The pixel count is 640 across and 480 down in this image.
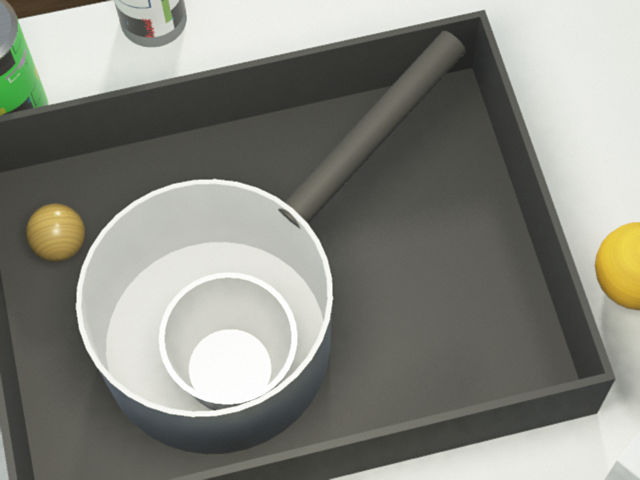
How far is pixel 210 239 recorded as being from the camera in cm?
104.6

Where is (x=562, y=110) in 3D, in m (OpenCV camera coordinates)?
(0.190, -0.101, 1.101)

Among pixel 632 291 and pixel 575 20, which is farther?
pixel 575 20

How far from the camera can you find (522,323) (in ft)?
3.358

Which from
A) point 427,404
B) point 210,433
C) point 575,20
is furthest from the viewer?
point 575,20

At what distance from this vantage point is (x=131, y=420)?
0.993m

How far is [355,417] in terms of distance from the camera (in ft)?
3.267

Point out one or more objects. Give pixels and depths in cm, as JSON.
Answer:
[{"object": "pot", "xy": [228, 240], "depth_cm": 104.7}, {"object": "ball", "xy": [55, 232], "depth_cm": 101.6}]

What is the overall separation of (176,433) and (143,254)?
146 millimetres

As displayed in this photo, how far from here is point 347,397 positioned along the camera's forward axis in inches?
39.45

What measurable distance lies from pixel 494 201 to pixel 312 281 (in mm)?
158

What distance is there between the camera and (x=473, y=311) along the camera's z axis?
1028 millimetres

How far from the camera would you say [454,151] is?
3.556 feet

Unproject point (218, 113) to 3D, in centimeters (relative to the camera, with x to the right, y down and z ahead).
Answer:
(-7.8, -9.7, 108.3)

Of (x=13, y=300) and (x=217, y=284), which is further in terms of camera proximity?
(x=13, y=300)

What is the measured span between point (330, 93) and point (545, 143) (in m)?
0.171

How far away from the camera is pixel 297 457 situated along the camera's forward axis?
0.912 metres

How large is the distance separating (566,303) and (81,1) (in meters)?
0.897
